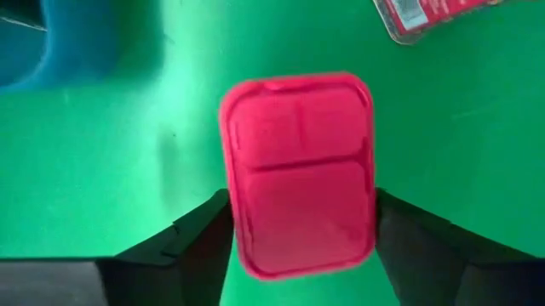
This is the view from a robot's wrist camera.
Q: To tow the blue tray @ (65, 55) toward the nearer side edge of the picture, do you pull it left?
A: yes
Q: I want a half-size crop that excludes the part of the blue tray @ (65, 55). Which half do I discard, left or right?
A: left
